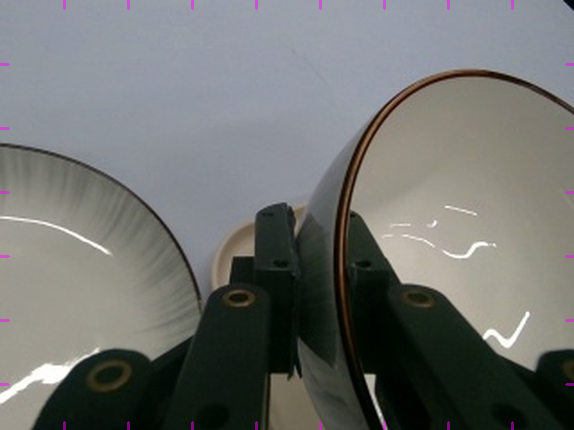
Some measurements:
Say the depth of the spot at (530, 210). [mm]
121 millimeters
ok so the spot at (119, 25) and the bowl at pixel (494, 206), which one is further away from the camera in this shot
the spot at (119, 25)
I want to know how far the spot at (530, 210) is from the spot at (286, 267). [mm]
90 millimeters
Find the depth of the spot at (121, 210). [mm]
175 millimeters
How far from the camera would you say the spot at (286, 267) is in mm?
68 millimeters
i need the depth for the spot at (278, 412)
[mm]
176 millimeters
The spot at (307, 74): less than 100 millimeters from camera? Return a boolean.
false
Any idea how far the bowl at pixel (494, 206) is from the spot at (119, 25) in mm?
261 millimeters
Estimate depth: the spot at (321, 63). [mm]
310 millimeters
